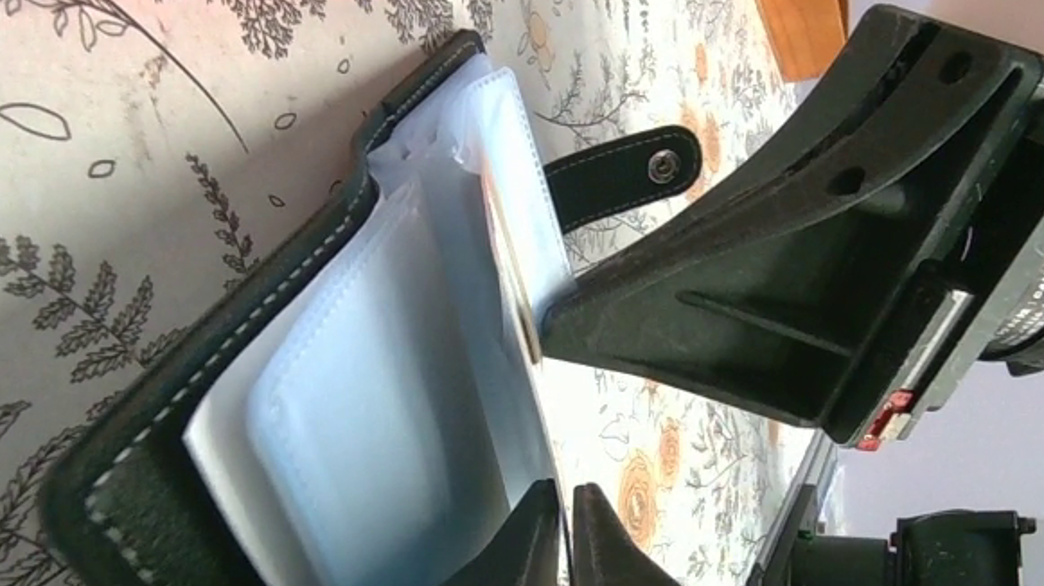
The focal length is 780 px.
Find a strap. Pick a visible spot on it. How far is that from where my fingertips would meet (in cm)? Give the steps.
Where the fingertips would meet: at (567, 495), depth ≈ 14.9 cm
Strap: at (635, 169), depth ≈ 20.9 cm
Forward = object depth - fingertip depth = 20.9 - 14.9 = 6.0 cm
Right of the fingertips ≈ 1.7 cm
Down from the fingertips ≈ -8.1 cm
Distance = √(forward² + right² + down²) = √(6.0² + 1.7² + (-8.1)²) = 10.2 cm
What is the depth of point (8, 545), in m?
0.09
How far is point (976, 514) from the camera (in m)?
0.48
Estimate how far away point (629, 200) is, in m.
0.21
